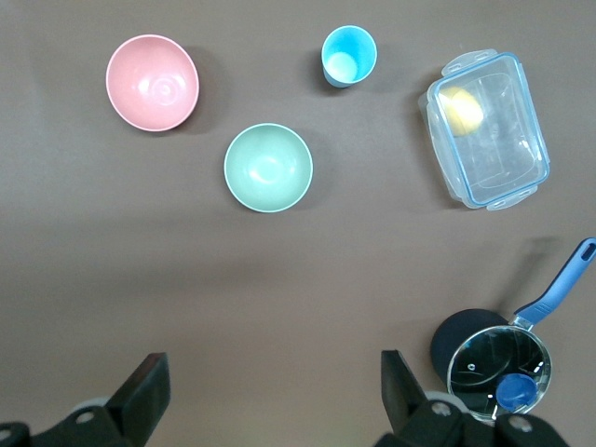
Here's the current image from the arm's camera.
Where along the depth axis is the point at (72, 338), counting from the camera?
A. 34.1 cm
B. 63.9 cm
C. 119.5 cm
B
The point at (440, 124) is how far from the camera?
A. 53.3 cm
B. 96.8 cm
A
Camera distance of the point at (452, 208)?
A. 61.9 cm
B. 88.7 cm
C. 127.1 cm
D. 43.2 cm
A
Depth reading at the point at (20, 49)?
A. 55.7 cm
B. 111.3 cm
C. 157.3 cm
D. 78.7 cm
A
